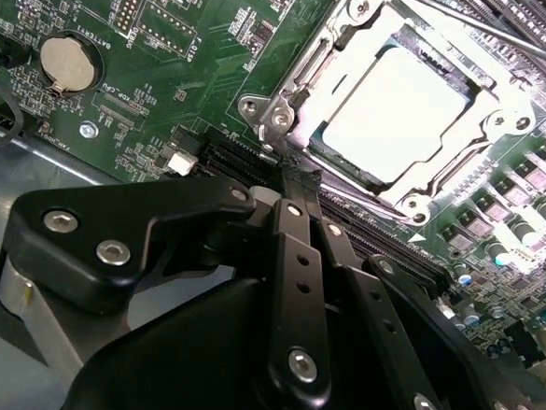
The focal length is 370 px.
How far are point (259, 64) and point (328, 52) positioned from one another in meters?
0.03

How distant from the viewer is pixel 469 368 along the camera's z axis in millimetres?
86

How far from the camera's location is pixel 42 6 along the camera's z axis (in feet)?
0.43

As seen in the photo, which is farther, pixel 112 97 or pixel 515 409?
pixel 112 97

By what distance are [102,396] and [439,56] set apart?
5.60 inches

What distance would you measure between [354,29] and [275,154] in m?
0.06

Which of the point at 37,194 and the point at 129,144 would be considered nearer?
the point at 37,194

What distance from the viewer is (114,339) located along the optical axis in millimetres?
67

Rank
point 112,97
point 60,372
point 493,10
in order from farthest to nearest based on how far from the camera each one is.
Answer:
1. point 112,97
2. point 493,10
3. point 60,372

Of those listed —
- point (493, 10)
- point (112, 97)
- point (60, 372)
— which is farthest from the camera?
point (112, 97)

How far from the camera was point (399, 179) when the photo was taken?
0.16m

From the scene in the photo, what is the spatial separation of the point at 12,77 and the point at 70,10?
0.127 feet

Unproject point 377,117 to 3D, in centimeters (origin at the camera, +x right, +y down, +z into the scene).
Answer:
(4.0, -3.3, 14.2)

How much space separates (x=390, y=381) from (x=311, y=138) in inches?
4.04

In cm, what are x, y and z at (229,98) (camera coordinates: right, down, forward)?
(-1.7, -4.2, 14.7)

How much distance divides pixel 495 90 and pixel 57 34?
0.16m

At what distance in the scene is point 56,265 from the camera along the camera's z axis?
0.216 feet

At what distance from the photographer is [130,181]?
16.9 cm

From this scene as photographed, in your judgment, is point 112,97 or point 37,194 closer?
point 37,194

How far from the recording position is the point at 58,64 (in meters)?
0.14

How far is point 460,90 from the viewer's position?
139mm

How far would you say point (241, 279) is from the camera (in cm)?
8.8

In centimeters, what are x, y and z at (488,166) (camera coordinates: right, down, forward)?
(9.2, -1.6, 16.0)
